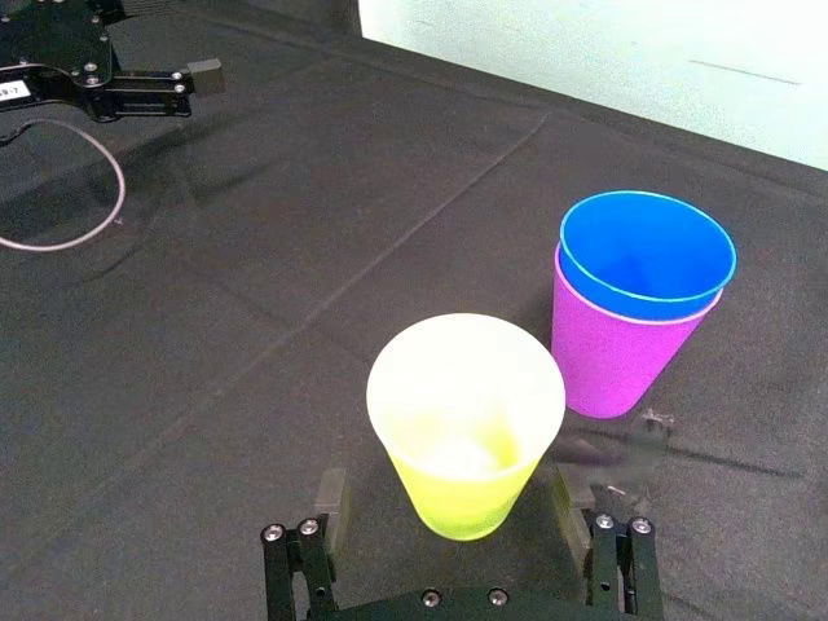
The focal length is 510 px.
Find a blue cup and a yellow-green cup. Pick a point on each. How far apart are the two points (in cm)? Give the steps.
Blue cup: at (644, 255), depth ≈ 22.8 cm
Yellow-green cup: at (475, 417), depth ≈ 21.3 cm
Difference in the image plane ≈ 10.4 cm
Depth difference = 22.8 − 21.3 = 1.5 cm
Total distance = √(difference in the image plane² + depth difference²) = √(10.4² + 1.5²) = 10.5 cm
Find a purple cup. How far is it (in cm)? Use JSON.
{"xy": [608, 355], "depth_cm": 20.3}
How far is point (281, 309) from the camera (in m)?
0.306
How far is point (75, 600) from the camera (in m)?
0.204
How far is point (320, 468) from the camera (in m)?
0.238
